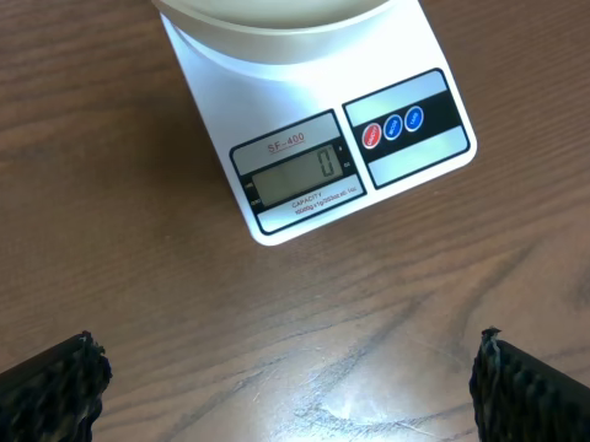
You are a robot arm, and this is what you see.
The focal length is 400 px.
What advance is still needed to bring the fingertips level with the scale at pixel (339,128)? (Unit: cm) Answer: Approx. 16.7 cm.
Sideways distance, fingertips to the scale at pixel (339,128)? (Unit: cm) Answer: 2.9 cm to the right, approximately.
